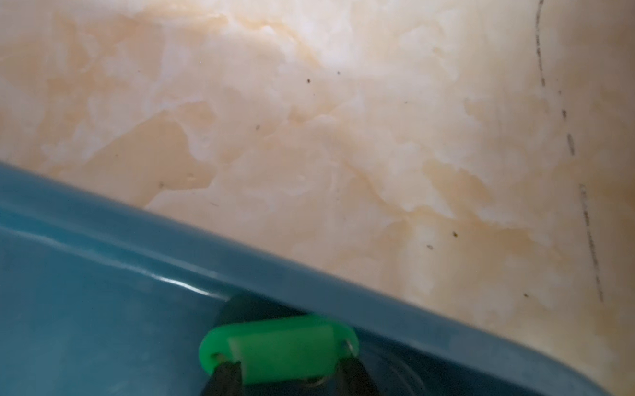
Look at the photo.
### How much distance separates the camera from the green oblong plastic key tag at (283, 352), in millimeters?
It's 93 mm away.

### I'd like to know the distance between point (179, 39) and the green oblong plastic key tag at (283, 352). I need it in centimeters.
They're about 10.8 cm apart.

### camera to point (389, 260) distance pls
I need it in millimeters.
Approximately 120 mm.

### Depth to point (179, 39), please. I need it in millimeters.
Estimated at 116 mm.

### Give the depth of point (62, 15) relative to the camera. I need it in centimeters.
Point (62, 15) sits about 10.9 cm away.

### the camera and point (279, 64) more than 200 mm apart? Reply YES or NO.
NO.

